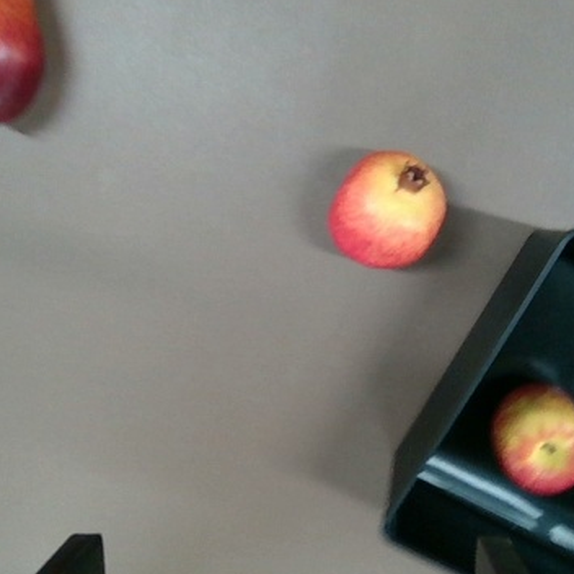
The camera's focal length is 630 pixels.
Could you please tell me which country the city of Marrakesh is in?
Morocco

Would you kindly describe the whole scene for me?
The view looks down on a plain greyish surface with a red and yellow fruit resting on it and part of another red item at the upper left. At the right, a dark container partly in view holds another red and yellow fruit. Small dark parts, probably belonging to the gripper, show along the bottom edge.

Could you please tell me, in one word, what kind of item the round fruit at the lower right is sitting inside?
Container

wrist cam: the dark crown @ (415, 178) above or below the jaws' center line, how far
13.7 cm up

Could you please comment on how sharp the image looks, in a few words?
Slightly soft and grainy

